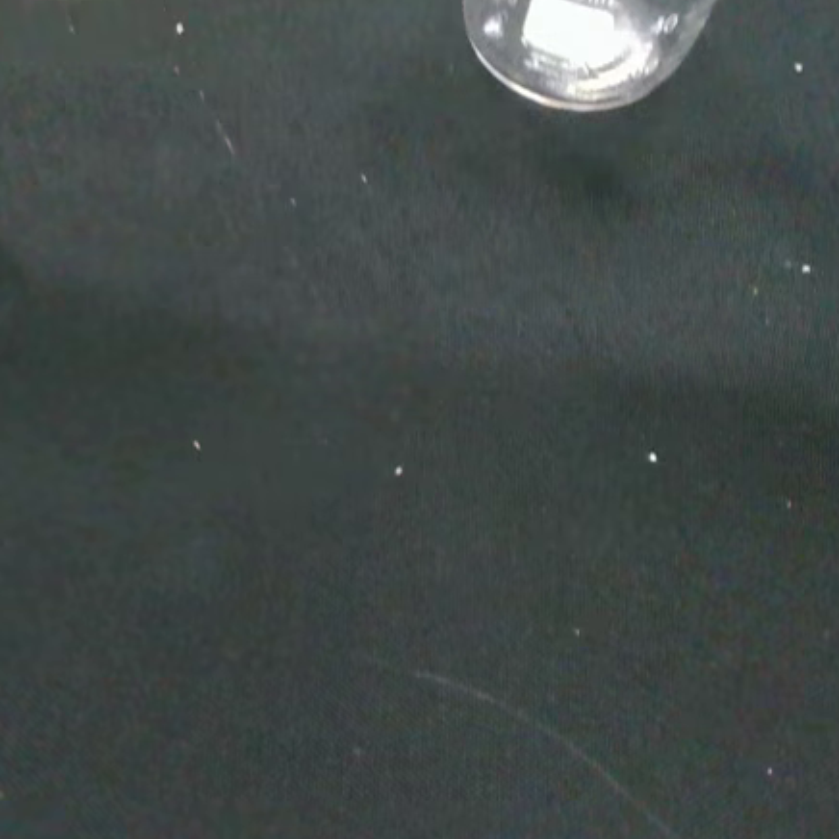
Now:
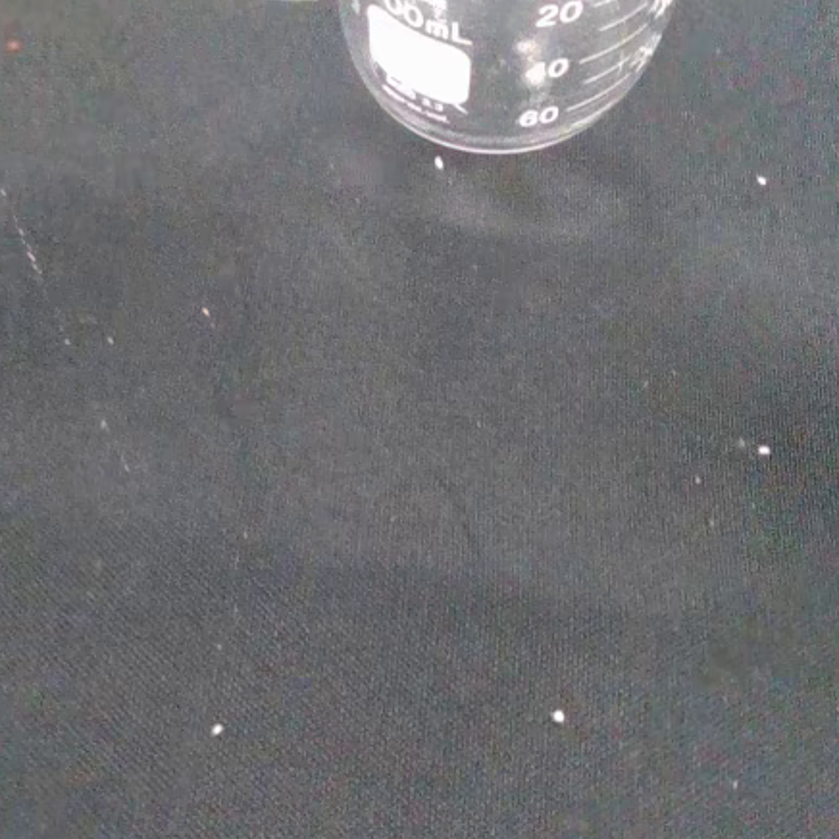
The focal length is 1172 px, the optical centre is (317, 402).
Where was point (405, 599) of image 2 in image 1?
[531, 382]
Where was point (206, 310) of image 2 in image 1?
[363, 175]
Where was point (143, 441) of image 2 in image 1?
[324, 273]
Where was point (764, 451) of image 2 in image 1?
[806, 269]
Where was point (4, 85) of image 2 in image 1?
[192, 13]
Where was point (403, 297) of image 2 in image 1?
[515, 161]
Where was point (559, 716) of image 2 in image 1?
[652, 462]
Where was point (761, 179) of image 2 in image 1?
[797, 66]
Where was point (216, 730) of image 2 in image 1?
[398, 473]
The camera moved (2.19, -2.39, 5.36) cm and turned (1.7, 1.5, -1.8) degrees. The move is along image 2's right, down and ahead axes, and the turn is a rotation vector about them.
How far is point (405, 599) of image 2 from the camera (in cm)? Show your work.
In image 1: (531, 382)
Lens distortion: small
With the camera's turn undone = (531, 382) rotated by (-1.7, -1.5, 1.8) degrees = (499, 423)
Disparity in y = 423 - 599 = -176 px
Pixels from centre = 423 - 402 = 21 px
Depth = (focal length × move down - pixels from centre × move ahead) / disparity = (1172 × (-2.39) - 21 × 5.36) / (-176) = (-2801.08 - 112.56) / (-176) = -2913.64 / (-176) = 16.6 cm
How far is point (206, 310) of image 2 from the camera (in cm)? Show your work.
In image 1: (363, 175)
Lens distortion: small
With the camera's turn undone = (363, 175) rotated by (-1.7, -1.5, 1.8) degrees = (339, 212)
Disparity in x = 339 - 206 = 133 px
Pixels from centre = 339 - 317 = 22 px
Depth = (focal length × move right - pixels from centre × move ahead) / disparity = (1172 × 2.19 - 22 × 5.36) / 133 = (2566.68 - 117.92) / 133 = 2448.76 / 133 = 18.4 cm
